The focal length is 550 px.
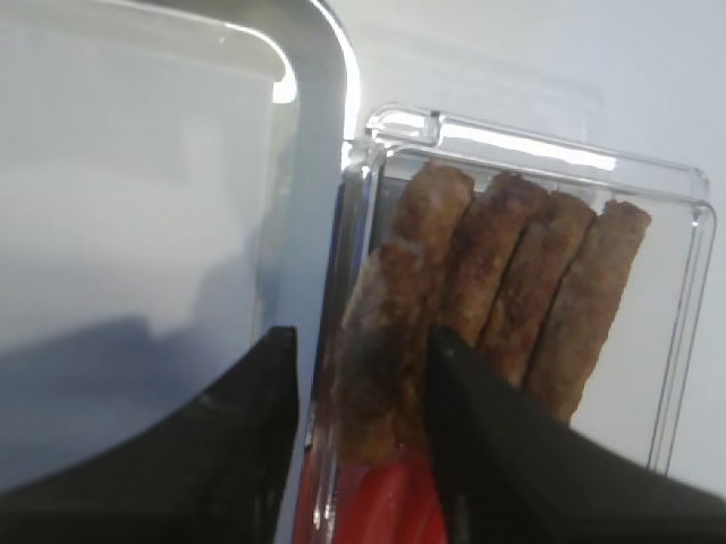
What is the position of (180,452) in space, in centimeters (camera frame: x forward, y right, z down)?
(6.9, -2.3, 2.4)

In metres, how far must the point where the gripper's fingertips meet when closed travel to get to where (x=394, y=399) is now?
0.013

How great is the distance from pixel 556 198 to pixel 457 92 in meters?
0.068

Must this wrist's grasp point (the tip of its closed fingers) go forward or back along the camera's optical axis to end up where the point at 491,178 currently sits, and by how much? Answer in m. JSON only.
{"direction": "forward", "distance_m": 0.038}

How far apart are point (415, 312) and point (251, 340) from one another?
0.259ft

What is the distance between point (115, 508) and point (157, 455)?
15mm

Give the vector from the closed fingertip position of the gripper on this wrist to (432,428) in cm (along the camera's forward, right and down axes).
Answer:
(-0.9, 1.4, 1.0)

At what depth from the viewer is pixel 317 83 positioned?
6.99 inches

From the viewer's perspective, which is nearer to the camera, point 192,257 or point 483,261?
point 483,261

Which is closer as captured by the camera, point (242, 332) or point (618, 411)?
point (242, 332)

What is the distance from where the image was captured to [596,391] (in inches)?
10.12

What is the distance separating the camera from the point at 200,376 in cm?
18.2

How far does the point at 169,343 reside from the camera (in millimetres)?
177

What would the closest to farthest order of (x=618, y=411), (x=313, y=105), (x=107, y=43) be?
1. (x=107, y=43)
2. (x=313, y=105)
3. (x=618, y=411)

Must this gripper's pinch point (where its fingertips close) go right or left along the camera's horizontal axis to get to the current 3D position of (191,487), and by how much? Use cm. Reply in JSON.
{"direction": "left", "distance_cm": 1.8}

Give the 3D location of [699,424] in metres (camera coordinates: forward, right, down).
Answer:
(0.290, 0.173, 0.088)

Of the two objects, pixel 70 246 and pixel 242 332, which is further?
pixel 242 332

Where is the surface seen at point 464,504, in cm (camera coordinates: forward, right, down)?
(8.7, 1.5, 3.9)

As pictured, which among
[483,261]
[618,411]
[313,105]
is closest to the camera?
[483,261]

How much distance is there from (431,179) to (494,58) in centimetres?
9.9

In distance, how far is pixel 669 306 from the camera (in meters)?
0.269

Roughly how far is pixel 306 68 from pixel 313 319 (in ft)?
0.265

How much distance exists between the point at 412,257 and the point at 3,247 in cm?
11.6

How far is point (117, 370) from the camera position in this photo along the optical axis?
0.172m

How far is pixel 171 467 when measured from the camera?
0.211 feet

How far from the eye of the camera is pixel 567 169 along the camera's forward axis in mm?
234

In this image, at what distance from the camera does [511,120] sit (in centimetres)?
22.0
